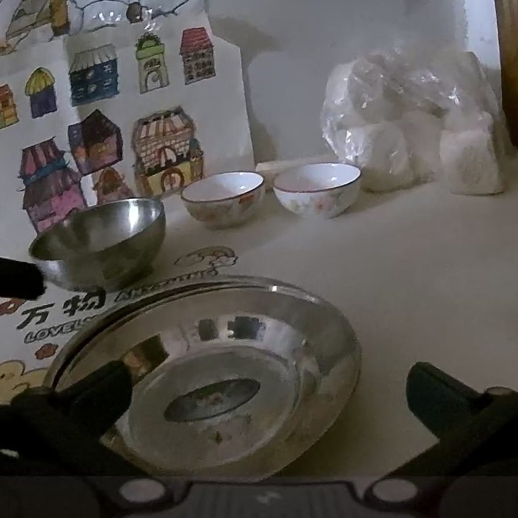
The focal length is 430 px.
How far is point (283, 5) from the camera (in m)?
0.436
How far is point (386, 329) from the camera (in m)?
0.256
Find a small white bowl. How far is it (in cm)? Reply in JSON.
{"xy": [320, 192], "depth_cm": 37.9}
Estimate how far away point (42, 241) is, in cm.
35.2
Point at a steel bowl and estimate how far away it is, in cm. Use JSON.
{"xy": [242, 370], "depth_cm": 22.9}
